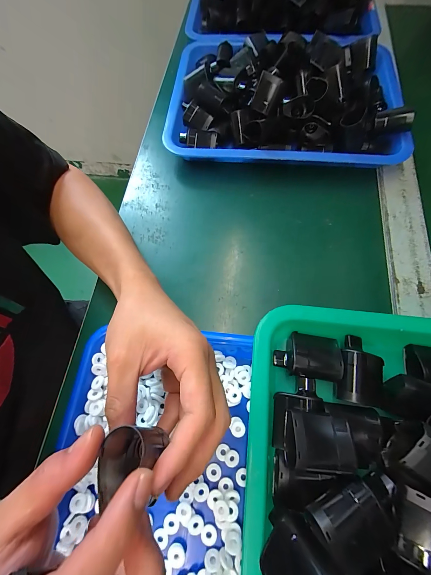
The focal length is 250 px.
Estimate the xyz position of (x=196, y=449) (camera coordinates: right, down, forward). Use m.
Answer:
(-0.011, 0.095, 0.145)

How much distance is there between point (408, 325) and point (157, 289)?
0.21 m

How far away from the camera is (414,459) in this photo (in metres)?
0.16

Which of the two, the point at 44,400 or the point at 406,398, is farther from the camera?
the point at 44,400

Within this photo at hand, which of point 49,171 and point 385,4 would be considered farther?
point 385,4

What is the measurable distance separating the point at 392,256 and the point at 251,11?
0.48 meters

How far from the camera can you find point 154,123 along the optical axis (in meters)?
0.40

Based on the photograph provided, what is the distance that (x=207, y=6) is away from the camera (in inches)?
16.96

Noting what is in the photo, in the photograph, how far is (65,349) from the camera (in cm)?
30.7

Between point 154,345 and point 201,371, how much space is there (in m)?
0.04

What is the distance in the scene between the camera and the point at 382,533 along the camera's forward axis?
0.495 ft

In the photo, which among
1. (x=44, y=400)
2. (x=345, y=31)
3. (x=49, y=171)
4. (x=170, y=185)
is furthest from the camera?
(x=345, y=31)

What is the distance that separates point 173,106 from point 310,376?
1.352 ft

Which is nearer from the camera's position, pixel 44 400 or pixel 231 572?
pixel 231 572

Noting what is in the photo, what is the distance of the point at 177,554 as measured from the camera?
0.20 m

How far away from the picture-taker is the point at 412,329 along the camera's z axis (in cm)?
20.9

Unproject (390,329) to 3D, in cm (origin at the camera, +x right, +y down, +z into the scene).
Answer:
(15.0, 3.5, 21.1)

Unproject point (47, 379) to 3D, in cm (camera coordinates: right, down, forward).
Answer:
(-20.5, 11.2, 30.1)

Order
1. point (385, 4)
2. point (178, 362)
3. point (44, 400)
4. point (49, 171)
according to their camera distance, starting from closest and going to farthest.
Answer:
point (178, 362)
point (49, 171)
point (44, 400)
point (385, 4)

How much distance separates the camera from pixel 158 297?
0.20 metres

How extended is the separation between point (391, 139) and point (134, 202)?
356mm

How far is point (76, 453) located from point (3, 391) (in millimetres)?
215

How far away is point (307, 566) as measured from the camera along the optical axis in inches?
5.40
